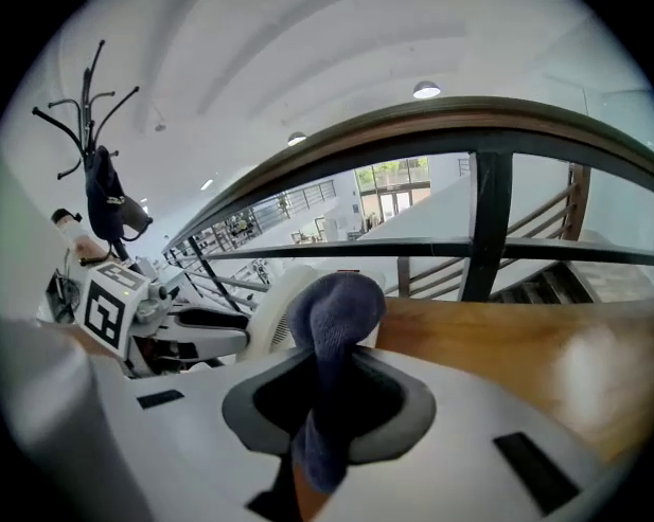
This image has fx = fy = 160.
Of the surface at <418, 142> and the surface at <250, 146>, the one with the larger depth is the surface at <250, 146>.
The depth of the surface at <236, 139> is 4.19 m.
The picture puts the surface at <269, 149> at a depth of 5.44 m.
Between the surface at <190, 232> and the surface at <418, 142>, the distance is 1.08 m.
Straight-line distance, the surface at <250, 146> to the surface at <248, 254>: 6.34 m.
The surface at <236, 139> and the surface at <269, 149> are 1.48 m apart.
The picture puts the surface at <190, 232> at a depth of 0.76 m.
